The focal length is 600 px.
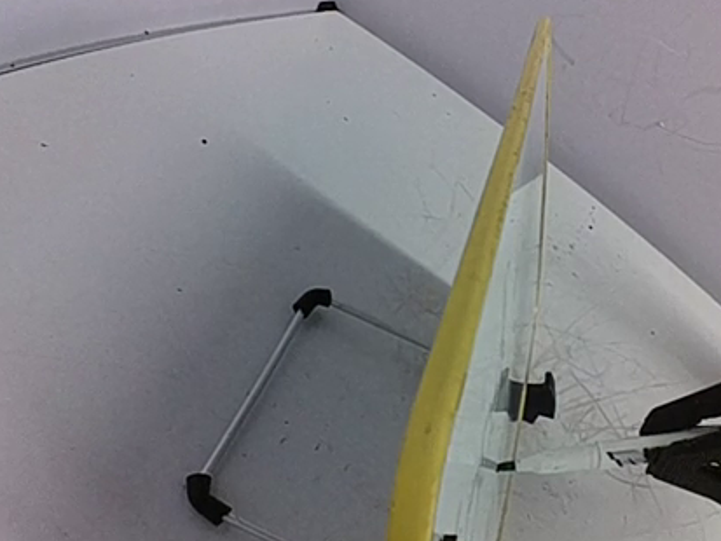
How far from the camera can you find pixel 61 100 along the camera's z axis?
40.9cm

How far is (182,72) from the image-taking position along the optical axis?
19.48 inches

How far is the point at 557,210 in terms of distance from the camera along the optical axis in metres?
0.579

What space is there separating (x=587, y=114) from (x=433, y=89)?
182 mm

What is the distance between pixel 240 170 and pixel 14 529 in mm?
294

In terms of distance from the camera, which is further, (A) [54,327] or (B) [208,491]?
(A) [54,327]

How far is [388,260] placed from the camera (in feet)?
1.393

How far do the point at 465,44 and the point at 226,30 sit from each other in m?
0.295

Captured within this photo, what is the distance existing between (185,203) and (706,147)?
0.537m

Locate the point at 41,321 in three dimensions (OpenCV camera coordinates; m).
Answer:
(-0.170, 0.027, 0.285)

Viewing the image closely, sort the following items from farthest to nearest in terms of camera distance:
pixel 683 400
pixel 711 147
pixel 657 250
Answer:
pixel 657 250 → pixel 711 147 → pixel 683 400

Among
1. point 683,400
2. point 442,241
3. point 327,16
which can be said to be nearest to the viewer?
point 683,400

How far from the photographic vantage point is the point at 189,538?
24.1 cm

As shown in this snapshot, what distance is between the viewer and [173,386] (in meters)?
0.293

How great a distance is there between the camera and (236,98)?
497 millimetres

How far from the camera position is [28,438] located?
0.792ft

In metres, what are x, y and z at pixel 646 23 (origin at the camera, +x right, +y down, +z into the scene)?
(0.308, -0.273, 0.560)

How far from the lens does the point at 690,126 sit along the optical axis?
1.880 feet

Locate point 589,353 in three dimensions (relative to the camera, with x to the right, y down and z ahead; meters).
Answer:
(0.178, 0.065, 0.438)

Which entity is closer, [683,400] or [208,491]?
[683,400]

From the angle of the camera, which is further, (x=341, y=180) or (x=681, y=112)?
(x=681, y=112)

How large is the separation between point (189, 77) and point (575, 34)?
0.423 metres

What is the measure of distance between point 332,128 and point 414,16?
298mm
